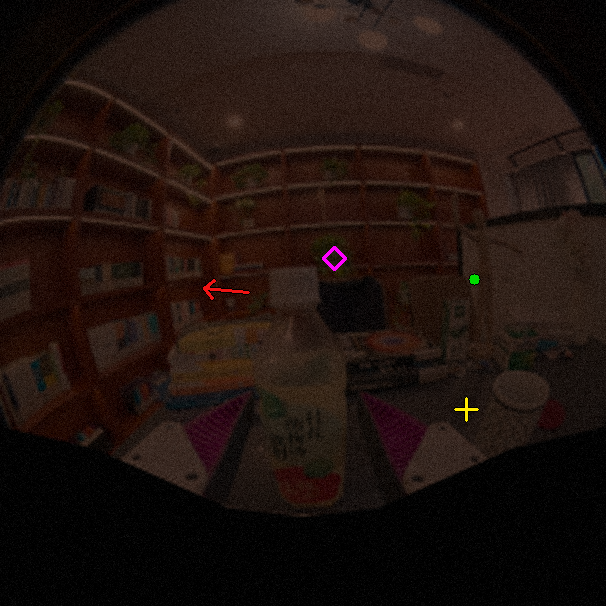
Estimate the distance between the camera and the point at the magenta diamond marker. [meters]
It's roughly 2.24m from the lens.

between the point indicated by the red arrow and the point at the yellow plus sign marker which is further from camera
The point indicated by the red arrow is further.

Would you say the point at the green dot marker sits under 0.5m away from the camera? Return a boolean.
false

